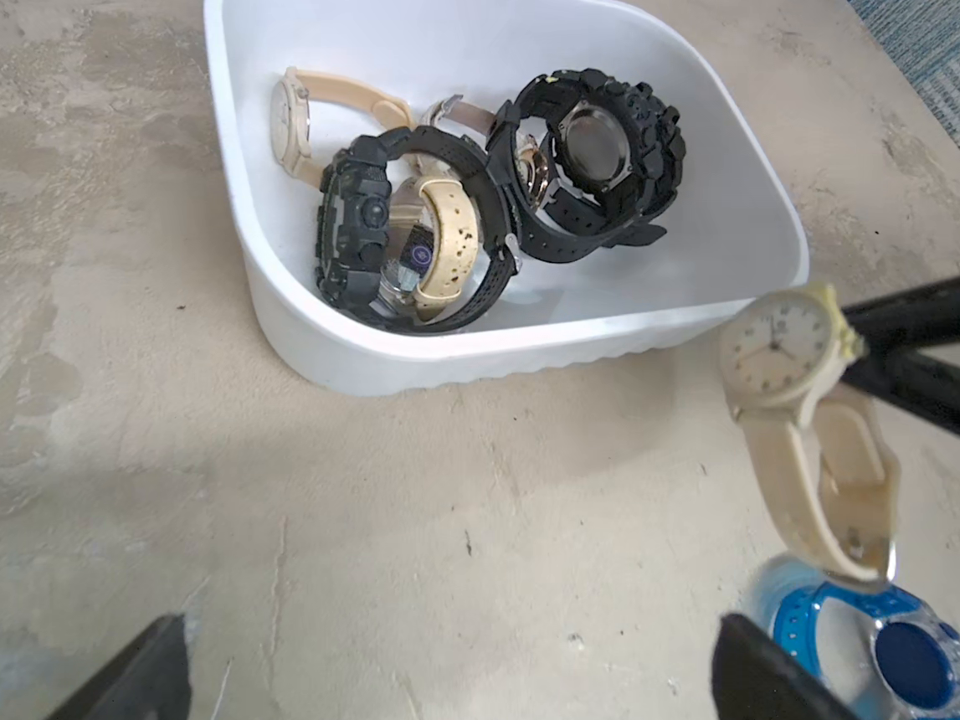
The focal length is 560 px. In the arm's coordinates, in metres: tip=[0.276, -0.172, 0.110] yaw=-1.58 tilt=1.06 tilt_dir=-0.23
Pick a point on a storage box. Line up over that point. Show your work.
Storage box: at (428, 29)
Spot straight below the gripper: (341, 660)
Error right in the picture ≈ 0.004 m
Error up in the picture ≈ 0.224 m
Picture right, in the arm's axes = (cos(yaw), sin(yaw)) = (cos(-1.58), sin(-1.58)) = (-0.009, -1.000)
Picture up, in the arm's axes = (-sin(yaw), cos(yaw)) = (1.000, -0.009)
Move = error right × picture right + error up × picture up = 0.004 × (-0.009, -1.000) + 0.224 × (1.000, -0.009) = (0.224, -0.006) m
New position = tip + move = (0.276, -0.172) + (0.224, -0.006) = (0.500, -0.178) m
Length of the move = √(0.224² + (-0.006)²) = 0.224 m
Lined up before the move (within 0.02 m)? 0.224 ≥ 0.02, so no
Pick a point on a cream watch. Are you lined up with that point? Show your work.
Cream watch: at (791, 343)
Spot straight below the gripper: (341, 660)
Error right in the picture ≈ 0.088 m
Error up in the picture ≈ 0.065 m
Picture right, in the arm's axes = (cos(yaw), sin(yaw)) = (cos(-1.58), sin(-1.58)) = (-0.009, -1.000)
Picture up, in the arm's axes = (-sin(yaw), cos(yaw)) = (1.000, -0.009)
Move = error right × picture right + error up × picture up = 0.088 × (-0.009, -1.000) + 0.065 × (1.000, -0.009) = (0.064, -0.089) m
New position = tip + move = (0.276, -0.172) + (0.064, -0.089) = (0.340, -0.261) m
Length of the move = √(0.064² + (-0.089)²) = 0.110 m
Lined up (within 0.02 m)? 0.110 ≥ 0.02, so no
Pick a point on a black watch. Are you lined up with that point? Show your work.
Black watch: at (356, 207)
Spot straight below the gripper: (341, 660)
Error right in the picture ≈ -0.019 m (measured parallel to the ground, though from here the point appears right of the landing spot)
Error up in the picture ≈ 0.117 m
Picture right, in the arm's axes = (cos(yaw), sin(yaw)) = (cos(-1.58), sin(-1.58)) = (-0.009, -1.000)
Picture up, in the arm's axes = (-sin(yaw), cos(yaw)) = (1.000, -0.009)
Move = error right × picture right + error up × picture up = -0.019 × (-0.009, -1.000) + 0.117 × (1.000, -0.009) = (0.117, 0.018) m
New position = tip + move = (0.276, -0.172) + (0.117, 0.018) = (0.393, -0.154) m
Length of the move = √(0.117² + 0.018²) = 0.118 m
Lined up (within 0.02 m)? 0.118 ≥ 0.02, so no
